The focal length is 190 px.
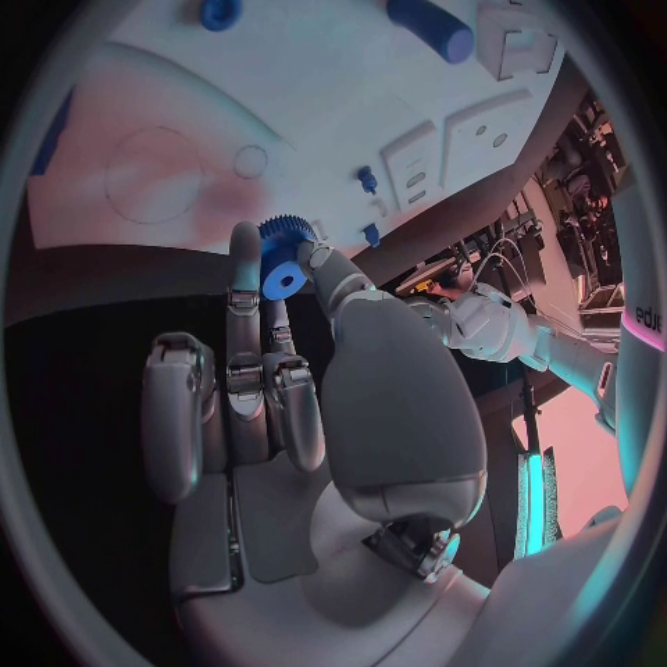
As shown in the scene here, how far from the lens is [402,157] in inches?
5.19

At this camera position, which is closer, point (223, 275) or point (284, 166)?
point (284, 166)

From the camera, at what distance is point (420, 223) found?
11.79 inches

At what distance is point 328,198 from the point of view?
0.17 metres

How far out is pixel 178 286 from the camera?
0.602ft

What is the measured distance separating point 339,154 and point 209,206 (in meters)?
0.10

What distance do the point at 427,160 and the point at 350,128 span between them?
0.314 feet

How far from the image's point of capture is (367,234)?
0.25 metres

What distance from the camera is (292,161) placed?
0.11 metres

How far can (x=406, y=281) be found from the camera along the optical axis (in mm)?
1532

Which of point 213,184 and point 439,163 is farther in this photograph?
point 439,163

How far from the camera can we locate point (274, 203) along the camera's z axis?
142mm

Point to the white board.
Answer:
[321, 97]

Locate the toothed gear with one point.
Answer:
(284, 259)

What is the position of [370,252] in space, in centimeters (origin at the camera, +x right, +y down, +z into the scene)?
(8.0, -12.6, 34.5)

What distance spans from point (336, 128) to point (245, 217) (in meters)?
0.09

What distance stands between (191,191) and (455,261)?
5.671 ft

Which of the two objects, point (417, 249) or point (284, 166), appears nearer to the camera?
point (284, 166)

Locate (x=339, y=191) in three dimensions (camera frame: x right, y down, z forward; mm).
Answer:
(11, -110, 161)
